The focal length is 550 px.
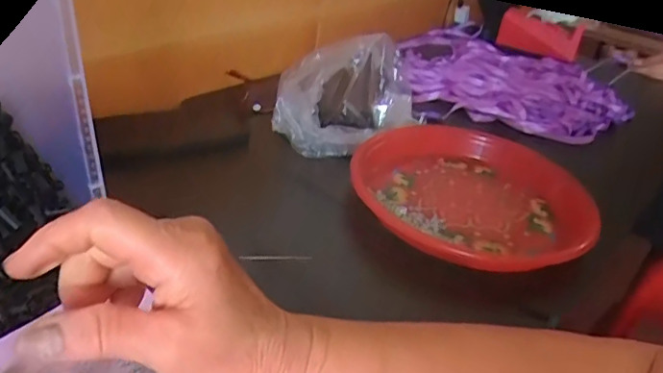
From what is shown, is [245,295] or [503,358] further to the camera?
[503,358]

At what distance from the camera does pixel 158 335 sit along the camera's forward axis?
8.95 inches

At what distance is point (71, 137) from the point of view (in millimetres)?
372

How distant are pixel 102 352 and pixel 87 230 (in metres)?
0.051

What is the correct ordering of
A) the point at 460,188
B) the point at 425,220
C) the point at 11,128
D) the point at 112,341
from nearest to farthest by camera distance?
1. the point at 112,341
2. the point at 11,128
3. the point at 425,220
4. the point at 460,188

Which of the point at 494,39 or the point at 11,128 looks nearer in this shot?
the point at 11,128

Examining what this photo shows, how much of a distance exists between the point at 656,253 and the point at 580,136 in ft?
1.461

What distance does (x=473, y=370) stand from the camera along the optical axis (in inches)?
11.95

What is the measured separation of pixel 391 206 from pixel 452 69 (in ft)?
1.081

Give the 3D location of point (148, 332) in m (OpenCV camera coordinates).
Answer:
(-0.076, 0.060, 0.228)

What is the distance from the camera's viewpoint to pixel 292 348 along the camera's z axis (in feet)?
0.855

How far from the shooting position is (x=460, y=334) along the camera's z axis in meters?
0.324

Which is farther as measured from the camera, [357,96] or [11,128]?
[357,96]

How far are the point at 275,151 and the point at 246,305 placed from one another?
35.3 cm

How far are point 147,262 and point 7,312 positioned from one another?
18.3 cm

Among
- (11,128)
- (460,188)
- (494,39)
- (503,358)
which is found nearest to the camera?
(503,358)

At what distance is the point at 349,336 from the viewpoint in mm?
284

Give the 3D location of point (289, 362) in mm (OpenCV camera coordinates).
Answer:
(-20, 83, 259)

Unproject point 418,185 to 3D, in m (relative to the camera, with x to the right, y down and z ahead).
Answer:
(0.091, -0.002, 0.577)

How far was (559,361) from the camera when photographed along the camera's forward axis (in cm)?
31.8

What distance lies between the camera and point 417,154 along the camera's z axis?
0.675 metres

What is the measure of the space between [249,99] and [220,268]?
442 mm

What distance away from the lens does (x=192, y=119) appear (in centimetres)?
65.3
